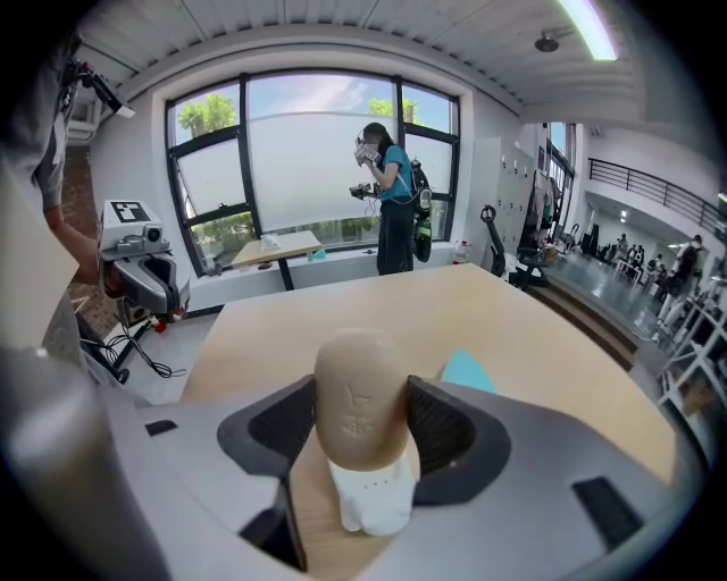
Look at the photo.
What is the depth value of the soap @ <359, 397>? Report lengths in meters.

Somewhere near 0.081 m.

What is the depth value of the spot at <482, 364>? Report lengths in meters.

Somewhere near 0.279 m.

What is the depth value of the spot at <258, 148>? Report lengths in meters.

Somewhere near 1.298 m.

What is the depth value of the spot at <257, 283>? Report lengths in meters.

Somewhere near 1.721 m.

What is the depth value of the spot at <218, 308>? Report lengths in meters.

Somewhere near 1.709 m.

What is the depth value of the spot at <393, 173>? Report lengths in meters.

Somewhere near 1.078 m.

